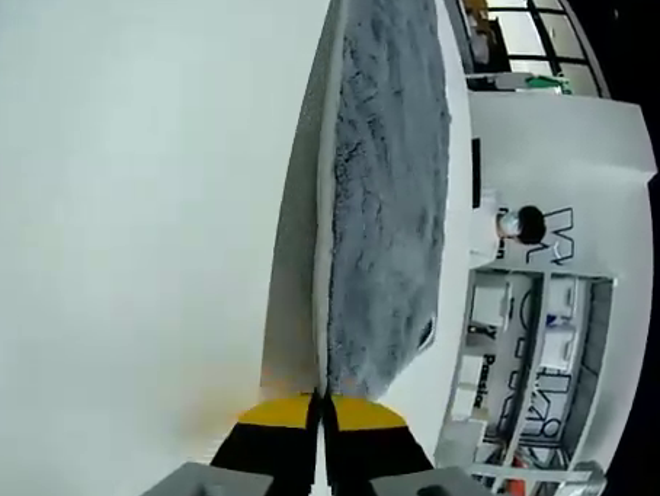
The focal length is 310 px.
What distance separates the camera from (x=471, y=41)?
2096 mm

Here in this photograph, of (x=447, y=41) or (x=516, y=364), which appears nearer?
(x=447, y=41)

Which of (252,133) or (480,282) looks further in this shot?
(480,282)

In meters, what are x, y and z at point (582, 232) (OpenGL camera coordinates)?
(2.194, 0.138, -1.993)

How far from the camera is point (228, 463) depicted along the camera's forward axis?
62 millimetres

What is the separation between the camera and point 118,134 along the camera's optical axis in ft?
0.211

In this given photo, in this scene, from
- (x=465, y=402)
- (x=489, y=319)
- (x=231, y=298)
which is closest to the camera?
(x=231, y=298)

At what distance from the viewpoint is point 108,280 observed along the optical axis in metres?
0.066

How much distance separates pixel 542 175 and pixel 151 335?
9.800 feet

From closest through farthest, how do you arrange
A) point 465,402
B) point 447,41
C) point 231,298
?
point 231,298, point 447,41, point 465,402

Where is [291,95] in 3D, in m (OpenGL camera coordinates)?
(-0.017, 0.070, -0.127)

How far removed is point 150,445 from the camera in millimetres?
72

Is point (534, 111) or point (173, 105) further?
point (534, 111)

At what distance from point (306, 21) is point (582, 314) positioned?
9.234 ft

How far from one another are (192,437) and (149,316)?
50mm

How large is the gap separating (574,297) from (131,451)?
2.816m

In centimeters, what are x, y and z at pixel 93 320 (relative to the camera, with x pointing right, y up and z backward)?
(-6.2, -1.9, -6.1)

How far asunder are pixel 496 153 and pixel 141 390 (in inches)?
119.55

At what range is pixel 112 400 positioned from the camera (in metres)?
0.064

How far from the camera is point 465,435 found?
5.513 feet

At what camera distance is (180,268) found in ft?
0.286

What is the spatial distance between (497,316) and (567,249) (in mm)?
883

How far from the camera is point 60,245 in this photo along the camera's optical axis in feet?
0.174
